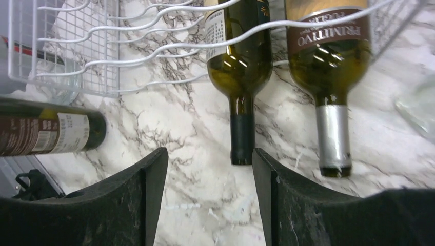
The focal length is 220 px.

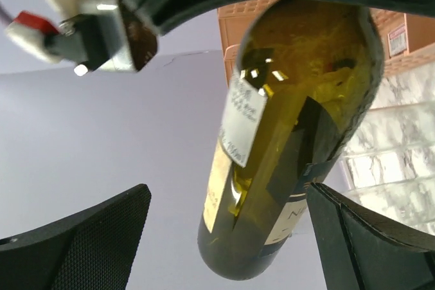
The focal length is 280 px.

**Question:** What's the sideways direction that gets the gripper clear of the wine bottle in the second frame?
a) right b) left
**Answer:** b)

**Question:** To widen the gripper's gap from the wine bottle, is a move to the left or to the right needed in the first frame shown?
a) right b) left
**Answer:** a)

